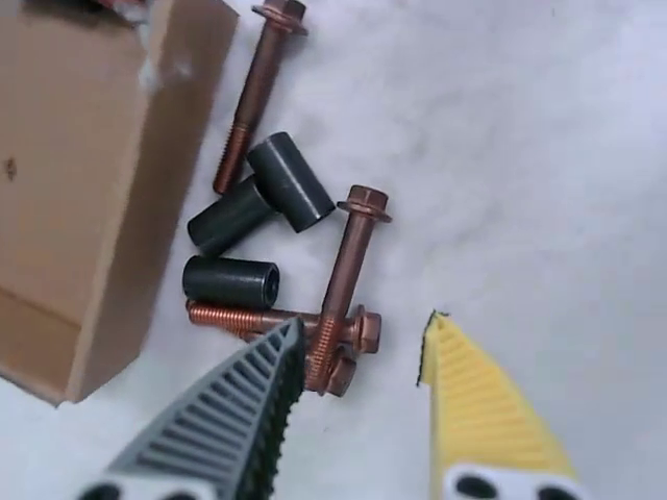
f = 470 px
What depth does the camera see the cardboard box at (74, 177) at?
Its depth is about 23.9 cm.
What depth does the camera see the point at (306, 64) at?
Its depth is about 19.8 cm.
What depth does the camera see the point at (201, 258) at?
Its depth is about 21.3 cm.
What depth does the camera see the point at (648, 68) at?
Its depth is about 16.2 cm.
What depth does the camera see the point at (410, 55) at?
Its depth is about 18.6 cm.
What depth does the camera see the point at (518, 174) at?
Its depth is about 18.1 cm.
